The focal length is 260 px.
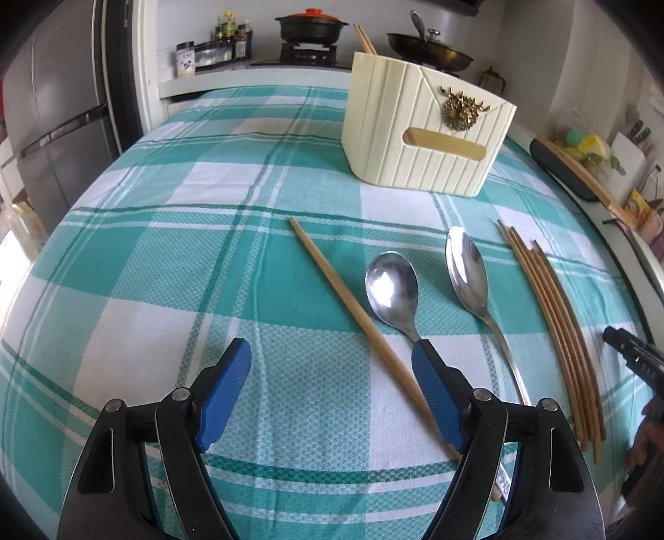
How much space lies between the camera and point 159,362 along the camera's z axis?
110mm

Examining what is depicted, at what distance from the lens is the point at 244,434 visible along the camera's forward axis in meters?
0.10

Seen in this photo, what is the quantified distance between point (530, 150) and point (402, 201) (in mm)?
581

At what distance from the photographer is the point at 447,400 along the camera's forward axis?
2.84 inches

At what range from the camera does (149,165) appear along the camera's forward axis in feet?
0.77

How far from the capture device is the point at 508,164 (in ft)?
1.26

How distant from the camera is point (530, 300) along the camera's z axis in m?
0.17

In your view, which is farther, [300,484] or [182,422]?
[300,484]

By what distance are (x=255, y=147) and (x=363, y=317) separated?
24.0cm

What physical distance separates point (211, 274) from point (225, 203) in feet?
0.25

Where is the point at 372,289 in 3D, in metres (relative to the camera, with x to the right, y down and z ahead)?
(0.024, 0.008, 0.140)

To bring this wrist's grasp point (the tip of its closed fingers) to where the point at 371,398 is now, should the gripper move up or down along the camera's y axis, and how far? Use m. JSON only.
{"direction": "down", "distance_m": 0.027}

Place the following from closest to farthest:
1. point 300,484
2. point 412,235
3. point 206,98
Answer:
point 300,484 → point 412,235 → point 206,98

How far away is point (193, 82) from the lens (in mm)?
456

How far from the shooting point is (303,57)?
597 millimetres

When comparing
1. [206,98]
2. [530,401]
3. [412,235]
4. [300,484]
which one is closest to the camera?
[300,484]

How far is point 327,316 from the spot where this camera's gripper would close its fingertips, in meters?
0.02

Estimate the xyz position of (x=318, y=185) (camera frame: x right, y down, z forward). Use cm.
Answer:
(-1.1, -8.2, 22.5)

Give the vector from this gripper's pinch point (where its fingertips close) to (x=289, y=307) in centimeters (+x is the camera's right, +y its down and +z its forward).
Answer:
(-2.2, -1.6, 1.4)

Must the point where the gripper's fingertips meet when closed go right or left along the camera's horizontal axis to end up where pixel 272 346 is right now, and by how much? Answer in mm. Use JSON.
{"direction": "left", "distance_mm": 29}

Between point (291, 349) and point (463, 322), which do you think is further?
point (463, 322)

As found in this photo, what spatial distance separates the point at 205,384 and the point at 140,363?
7.0cm

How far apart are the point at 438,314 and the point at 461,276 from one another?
0.03 metres

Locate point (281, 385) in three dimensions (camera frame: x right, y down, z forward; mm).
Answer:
(-23, 54, 116)

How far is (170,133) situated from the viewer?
302mm

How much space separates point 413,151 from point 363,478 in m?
0.24

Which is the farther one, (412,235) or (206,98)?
(206,98)
